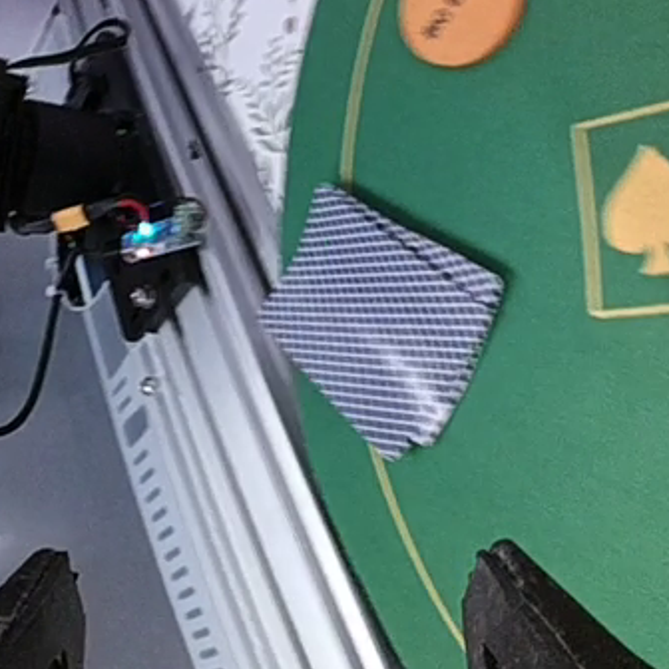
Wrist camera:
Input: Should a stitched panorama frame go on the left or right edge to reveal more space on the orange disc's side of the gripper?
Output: Right
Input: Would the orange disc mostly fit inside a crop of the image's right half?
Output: Yes
